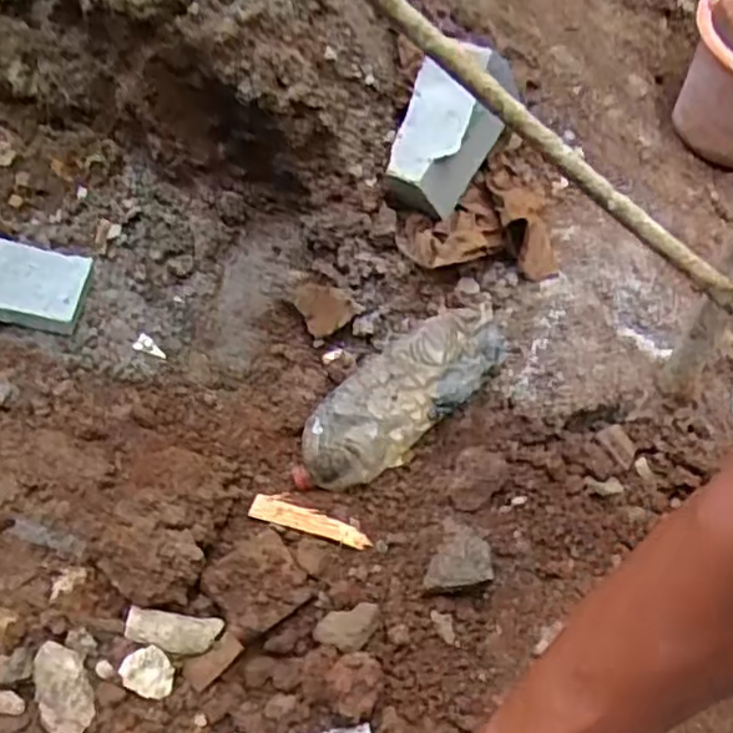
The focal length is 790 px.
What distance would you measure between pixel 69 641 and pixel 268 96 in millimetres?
678

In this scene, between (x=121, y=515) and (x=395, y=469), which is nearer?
(x=121, y=515)

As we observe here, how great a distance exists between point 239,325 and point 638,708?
83.1cm

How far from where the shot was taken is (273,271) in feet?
3.75

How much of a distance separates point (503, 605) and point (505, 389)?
277 millimetres

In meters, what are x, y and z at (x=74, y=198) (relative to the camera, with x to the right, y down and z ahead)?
(-0.426, -0.244, 1.184)

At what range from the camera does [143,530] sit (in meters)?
0.83

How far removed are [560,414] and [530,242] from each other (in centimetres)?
26.8

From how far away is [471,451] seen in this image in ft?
3.13

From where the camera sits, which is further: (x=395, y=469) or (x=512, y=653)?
(x=395, y=469)

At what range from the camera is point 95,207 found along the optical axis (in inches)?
46.72

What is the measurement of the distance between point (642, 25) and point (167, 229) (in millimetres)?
1079

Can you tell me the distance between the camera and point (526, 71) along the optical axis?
136.8 centimetres

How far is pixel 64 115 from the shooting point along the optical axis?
1189mm

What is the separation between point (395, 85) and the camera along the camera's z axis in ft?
4.16

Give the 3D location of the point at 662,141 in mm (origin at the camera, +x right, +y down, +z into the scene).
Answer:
(547, -415, 1455)

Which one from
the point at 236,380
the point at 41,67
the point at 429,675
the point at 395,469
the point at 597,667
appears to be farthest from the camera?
the point at 41,67

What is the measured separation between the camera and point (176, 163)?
3.801 ft

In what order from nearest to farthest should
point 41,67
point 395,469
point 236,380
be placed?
point 395,469, point 236,380, point 41,67

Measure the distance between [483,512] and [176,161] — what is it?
661mm

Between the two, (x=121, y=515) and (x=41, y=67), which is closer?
(x=121, y=515)

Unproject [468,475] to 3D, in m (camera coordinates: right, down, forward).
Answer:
(0.121, 0.130, 0.932)

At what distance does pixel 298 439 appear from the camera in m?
0.99
